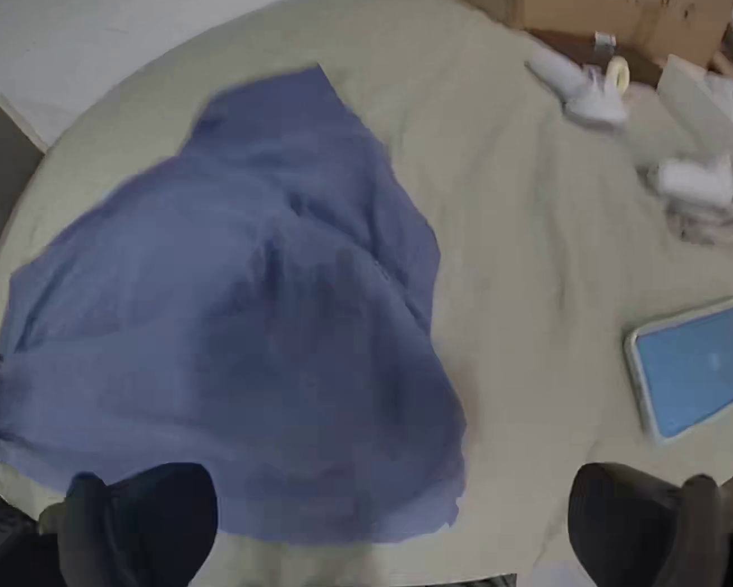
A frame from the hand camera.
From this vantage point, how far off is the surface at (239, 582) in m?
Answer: 0.139 meters
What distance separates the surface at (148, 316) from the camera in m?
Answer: 0.216 meters
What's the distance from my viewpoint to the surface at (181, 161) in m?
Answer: 0.297 meters
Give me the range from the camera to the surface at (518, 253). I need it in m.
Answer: 0.193 meters
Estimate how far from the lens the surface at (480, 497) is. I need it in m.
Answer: 0.139 meters
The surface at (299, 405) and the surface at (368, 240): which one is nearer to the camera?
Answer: the surface at (299, 405)
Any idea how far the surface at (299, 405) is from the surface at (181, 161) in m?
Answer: 0.294 meters
